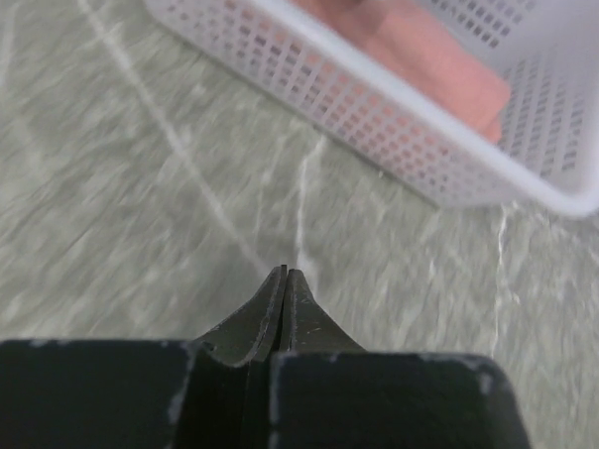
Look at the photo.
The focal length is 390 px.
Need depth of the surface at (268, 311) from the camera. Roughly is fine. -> The surface at (268, 311) is at a depth of 10 centimeters.
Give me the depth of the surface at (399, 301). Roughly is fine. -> The camera is separated from the surface at (399, 301) by 28 centimeters.
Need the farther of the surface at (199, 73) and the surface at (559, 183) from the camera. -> From the camera's viewpoint, the farther of the surface at (199, 73) and the surface at (559, 183) is the surface at (199, 73).
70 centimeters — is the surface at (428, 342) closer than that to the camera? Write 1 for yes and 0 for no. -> 1
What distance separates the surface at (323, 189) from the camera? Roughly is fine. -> From where the picture was taken, the surface at (323, 189) is about 28 centimeters away.
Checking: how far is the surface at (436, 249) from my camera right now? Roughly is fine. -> The surface at (436, 249) lies at roughly 30 centimeters from the camera.
